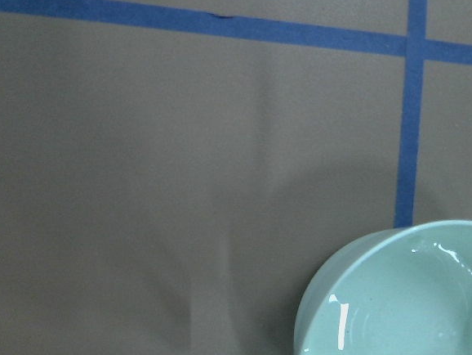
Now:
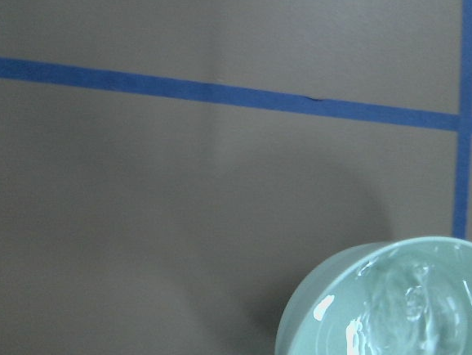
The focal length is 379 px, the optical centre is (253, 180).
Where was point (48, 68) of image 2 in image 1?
out of view
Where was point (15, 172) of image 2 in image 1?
out of view
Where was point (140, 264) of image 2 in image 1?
out of view
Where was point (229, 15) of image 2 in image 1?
out of view
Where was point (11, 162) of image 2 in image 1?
out of view
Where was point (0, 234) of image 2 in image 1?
out of view
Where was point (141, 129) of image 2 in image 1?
out of view
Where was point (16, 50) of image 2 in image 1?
out of view
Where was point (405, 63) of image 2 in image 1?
out of view
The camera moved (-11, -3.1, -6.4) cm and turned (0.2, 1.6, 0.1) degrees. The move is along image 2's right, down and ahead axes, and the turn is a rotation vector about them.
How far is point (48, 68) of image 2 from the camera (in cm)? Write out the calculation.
In image 1: out of view, so can't triangulate
Depth by eye: about 19.9 cm
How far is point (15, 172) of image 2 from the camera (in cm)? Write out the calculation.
In image 1: out of view, so can't triangulate
Depth by eye: about 20.0 cm
